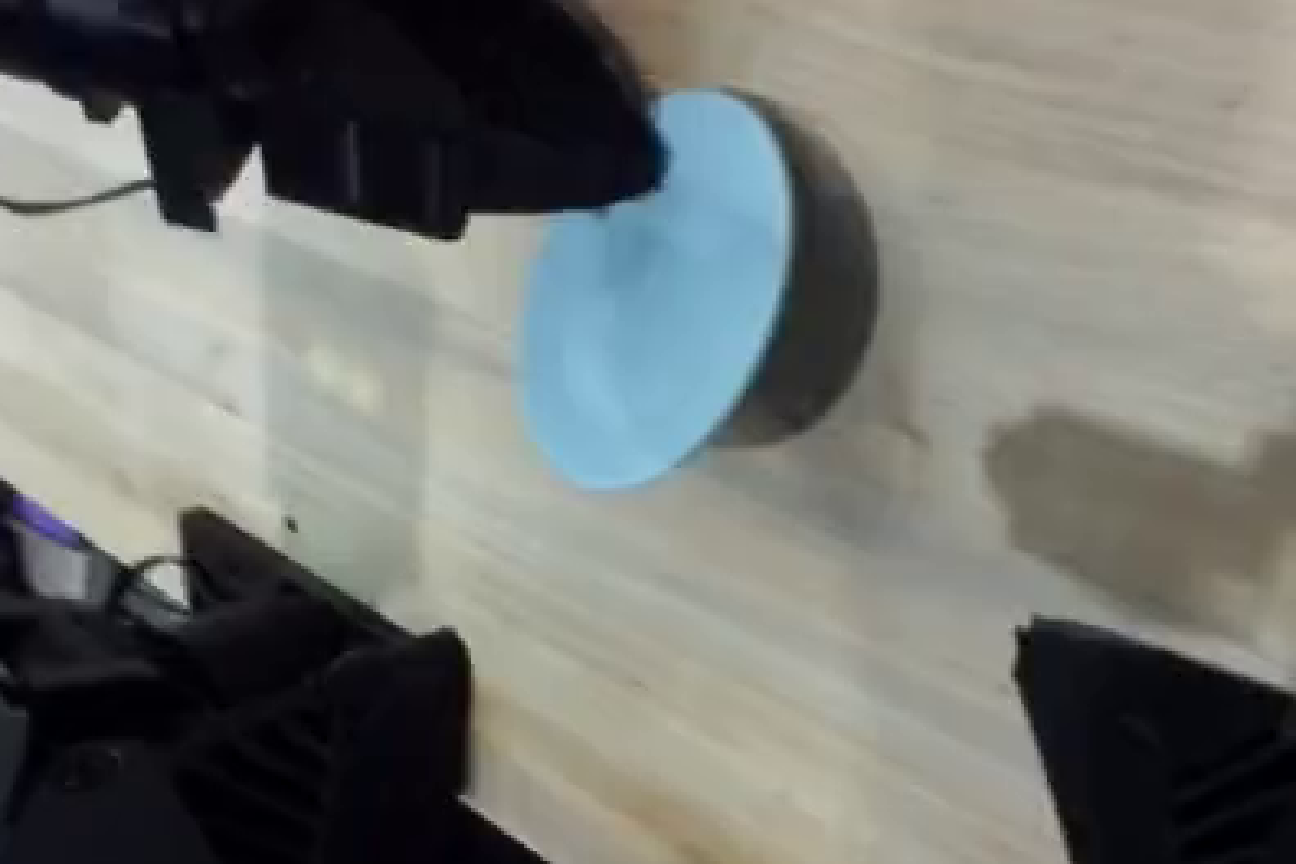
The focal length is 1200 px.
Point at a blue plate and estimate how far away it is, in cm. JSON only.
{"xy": [659, 276], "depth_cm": 35.1}
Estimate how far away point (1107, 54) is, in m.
0.269
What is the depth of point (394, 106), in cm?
29.9
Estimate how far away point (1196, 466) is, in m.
0.286
